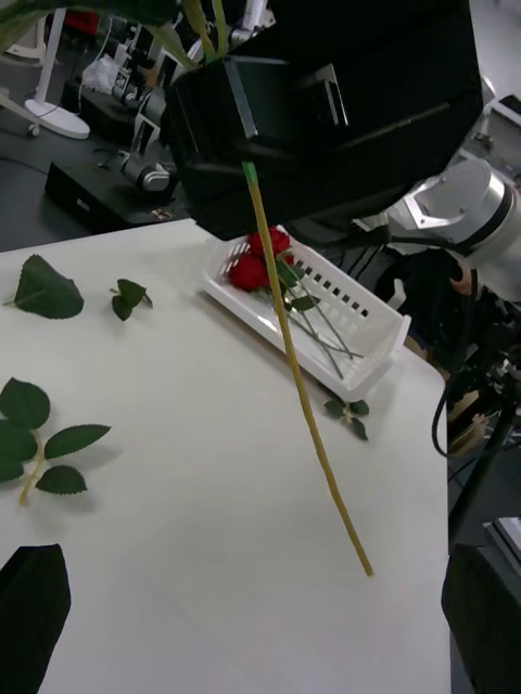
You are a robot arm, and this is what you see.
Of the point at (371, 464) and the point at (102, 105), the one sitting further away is the point at (102, 105).
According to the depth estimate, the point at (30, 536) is 333 mm from the camera.
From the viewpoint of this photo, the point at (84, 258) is 663 mm away.
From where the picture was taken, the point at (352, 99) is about 143 mm away.
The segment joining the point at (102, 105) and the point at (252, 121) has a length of 3911 mm.
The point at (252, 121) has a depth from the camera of 123 mm.
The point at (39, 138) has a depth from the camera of 2796 mm.
